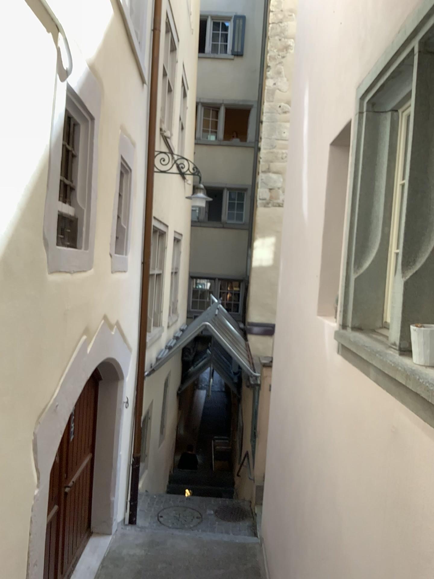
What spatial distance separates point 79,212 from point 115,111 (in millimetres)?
1213

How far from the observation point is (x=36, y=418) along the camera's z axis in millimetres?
2697

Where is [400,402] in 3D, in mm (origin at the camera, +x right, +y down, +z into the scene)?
(649, 409, 1730)

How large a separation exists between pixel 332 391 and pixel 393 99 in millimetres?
1569

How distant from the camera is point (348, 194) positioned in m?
3.02

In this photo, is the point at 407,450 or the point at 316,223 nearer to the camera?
the point at 407,450

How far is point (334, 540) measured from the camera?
8.23 ft

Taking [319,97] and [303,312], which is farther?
[303,312]

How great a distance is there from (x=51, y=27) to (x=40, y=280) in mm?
1295

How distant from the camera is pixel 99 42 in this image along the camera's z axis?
3.41 m

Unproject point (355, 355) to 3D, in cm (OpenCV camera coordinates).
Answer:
(65, 32, 230)

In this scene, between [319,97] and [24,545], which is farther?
[319,97]

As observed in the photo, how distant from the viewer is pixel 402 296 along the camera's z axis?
192cm

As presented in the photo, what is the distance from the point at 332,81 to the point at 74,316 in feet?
7.76

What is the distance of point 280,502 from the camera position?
14.4 feet

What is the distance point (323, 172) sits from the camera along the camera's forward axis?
3418 millimetres

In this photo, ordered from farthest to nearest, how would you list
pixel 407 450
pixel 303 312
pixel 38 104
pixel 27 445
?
pixel 303 312
pixel 27 445
pixel 38 104
pixel 407 450

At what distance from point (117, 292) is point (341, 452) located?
3009mm

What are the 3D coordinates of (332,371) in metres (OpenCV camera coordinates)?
(0.65, 0.48, 2.78)

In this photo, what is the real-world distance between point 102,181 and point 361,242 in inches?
87.4

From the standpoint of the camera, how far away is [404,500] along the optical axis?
1.64 m

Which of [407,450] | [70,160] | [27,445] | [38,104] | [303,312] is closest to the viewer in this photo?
[407,450]

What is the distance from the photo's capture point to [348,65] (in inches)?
111
